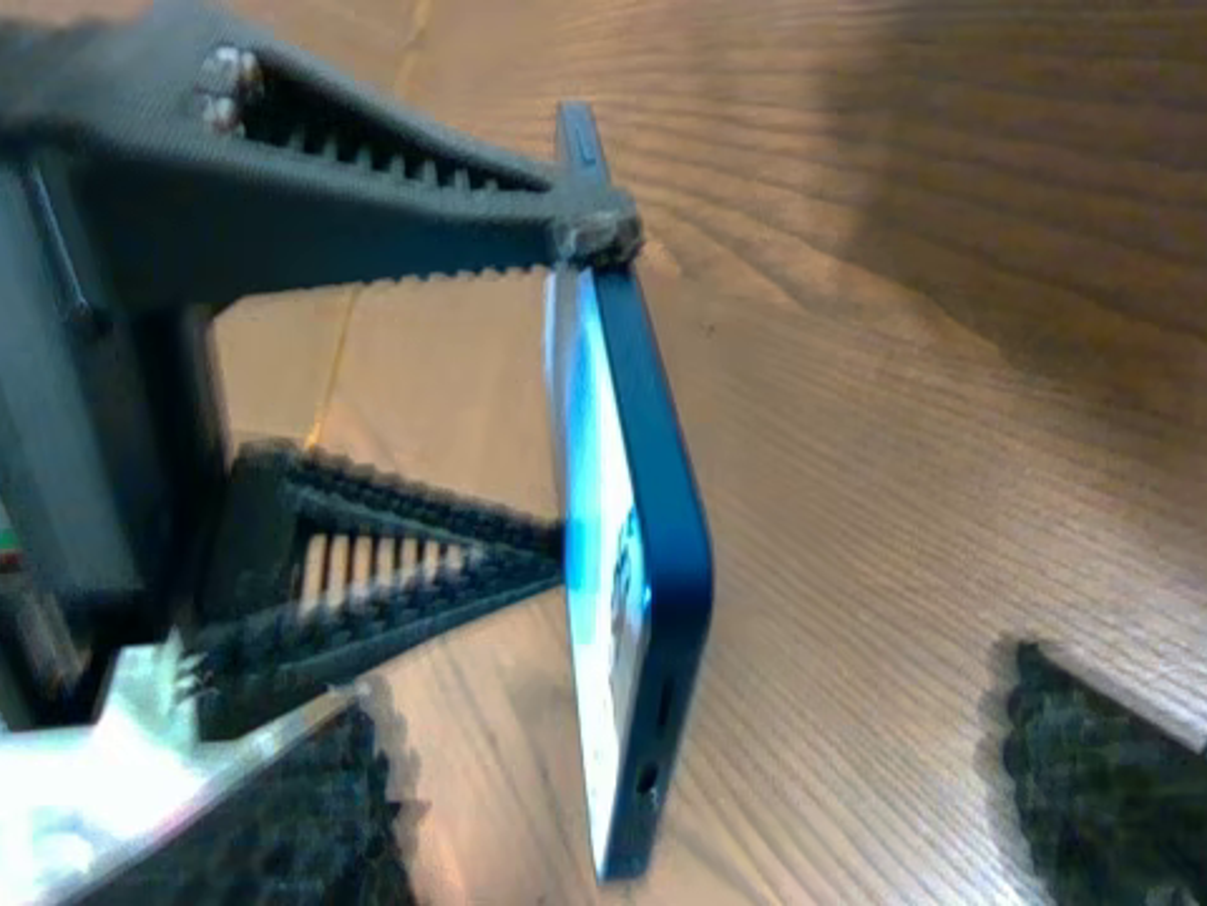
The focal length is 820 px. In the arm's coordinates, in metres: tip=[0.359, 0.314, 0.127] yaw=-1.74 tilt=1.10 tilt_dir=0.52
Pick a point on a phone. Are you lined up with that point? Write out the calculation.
Phone: at (639, 587)
Going straight down, the gripper lands at: (667, 749)
Offset right in the picture ~ 0.013 m (as if seen from straight overhead; perspective puts the point's pixel left of the landing spot)
Offset up in the picture ~ 0.015 m
Picture right, in the arm's axes = (cos(yaw), sin(yaw)) = (cos(-1.74), sin(-1.74)) = (-0.168, -0.986)
Picture up, in the arm's axes = (-sin(yaw), cos(yaw)) = (0.986, -0.168)
Move = offset right * picture right + offset up * picture up = 0.013 * (-0.168, -0.986) + 0.015 * (0.986, -0.168) = (0.013, -0.015) m
Goal = tip + move = (0.359, 0.314) + (0.013, -0.015) = (0.372, 0.299) m
Length of the move = sqrt(0.013**2 + (-0.015)**2) = 0.01985 m
Lined up (within 0.02 m)? 0.01985 < 0.02, so yes
